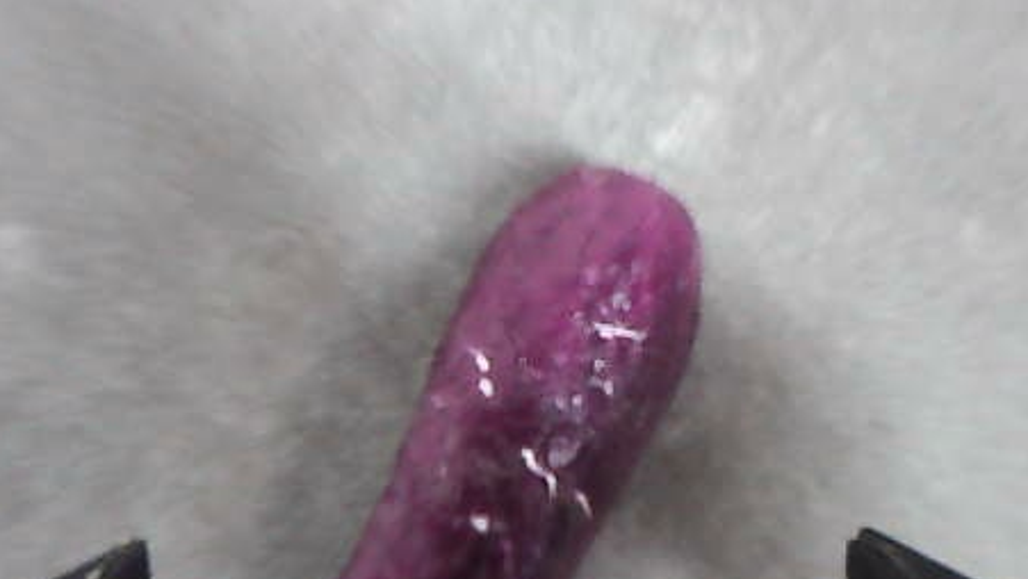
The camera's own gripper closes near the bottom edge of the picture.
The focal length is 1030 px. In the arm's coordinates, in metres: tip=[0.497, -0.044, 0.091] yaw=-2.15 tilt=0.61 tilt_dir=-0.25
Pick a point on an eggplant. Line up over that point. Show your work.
Eggplant: at (520, 520)
Going straight down, the gripper lands at: (560, 571)
Error right in the image: about -0.005 m
Error up in the image: about 0.008 m
Image right, in the arm's axes = (cos(yaw), sin(yaw)) = (cos(-2.15), sin(-2.15)) = (-0.547, -0.837)
Image up, in the arm's axes = (-sin(yaw), cos(yaw)) = (0.837, -0.547)
Move = error right * image right + error up * image up = -0.005 * (-0.547, -0.837) + 0.008 * (0.837, -0.547) = (0.009, 0.000) m
Goal = tip + move = (0.497, -0.044) + (0.009, 0.000) = (0.506, -0.044) m
Distance to move = sqrt(0.009^2 + 0.000^2) = 0.009 m
Lined up to begin with (within 0.02 m)? 0.009 < 0.02, so yes
